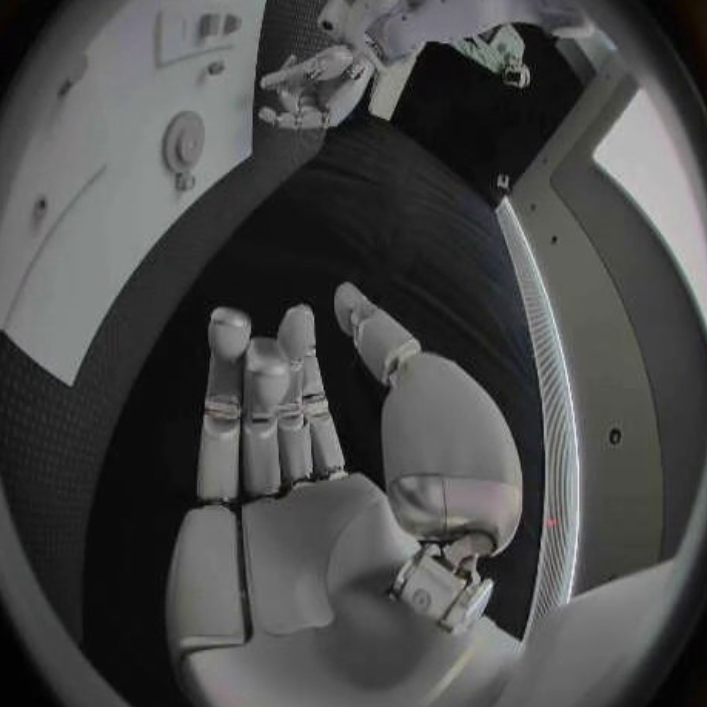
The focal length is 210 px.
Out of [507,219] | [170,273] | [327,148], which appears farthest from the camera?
[507,219]

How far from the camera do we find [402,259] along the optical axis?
1.04 m

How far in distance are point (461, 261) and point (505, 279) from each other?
2.119 ft

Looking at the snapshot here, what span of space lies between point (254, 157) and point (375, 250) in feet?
2.46

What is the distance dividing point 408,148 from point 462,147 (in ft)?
2.63

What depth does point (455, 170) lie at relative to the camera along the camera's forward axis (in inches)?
85.00

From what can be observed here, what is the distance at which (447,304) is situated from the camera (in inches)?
41.41

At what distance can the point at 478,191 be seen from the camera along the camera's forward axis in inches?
86.57

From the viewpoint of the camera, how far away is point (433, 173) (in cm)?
179.9

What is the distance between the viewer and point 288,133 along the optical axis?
1.184 feet

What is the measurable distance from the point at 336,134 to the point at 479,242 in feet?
4.86

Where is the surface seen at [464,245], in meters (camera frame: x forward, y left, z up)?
(1.400, -0.875, 0.678)

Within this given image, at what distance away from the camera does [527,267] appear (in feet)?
5.01

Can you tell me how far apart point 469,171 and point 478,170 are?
5.02 inches

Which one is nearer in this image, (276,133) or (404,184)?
(276,133)

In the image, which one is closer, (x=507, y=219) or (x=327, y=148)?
(x=327, y=148)

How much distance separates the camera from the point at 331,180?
1.07 m

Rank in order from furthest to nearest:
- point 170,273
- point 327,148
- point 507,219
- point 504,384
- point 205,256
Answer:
point 507,219
point 327,148
point 504,384
point 205,256
point 170,273

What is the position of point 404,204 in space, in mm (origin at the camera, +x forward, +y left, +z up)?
(1282, -363, 844)

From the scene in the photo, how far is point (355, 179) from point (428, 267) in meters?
0.68

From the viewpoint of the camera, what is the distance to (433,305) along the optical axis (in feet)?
3.30

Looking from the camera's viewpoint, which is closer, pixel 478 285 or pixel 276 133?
pixel 276 133

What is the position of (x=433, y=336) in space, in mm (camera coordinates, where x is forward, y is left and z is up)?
(924, -377, 64)
